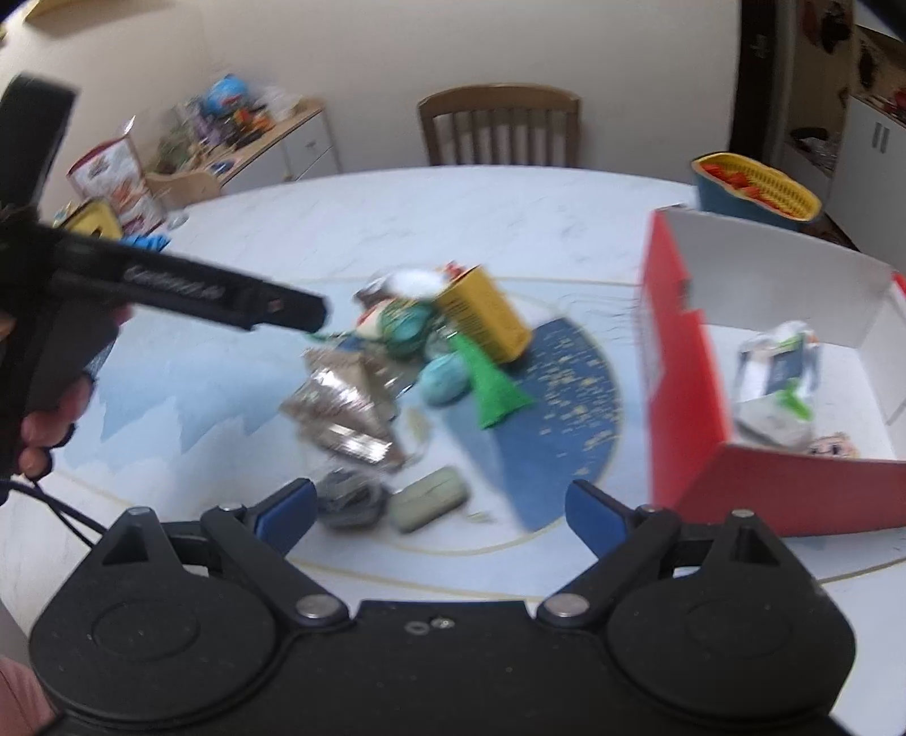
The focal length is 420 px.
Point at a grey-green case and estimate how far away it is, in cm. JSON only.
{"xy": [430, 499], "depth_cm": 25.2}
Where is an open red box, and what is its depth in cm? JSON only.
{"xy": [686, 368], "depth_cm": 20.5}
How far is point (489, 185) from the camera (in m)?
0.555
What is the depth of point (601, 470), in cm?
26.7
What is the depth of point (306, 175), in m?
1.076
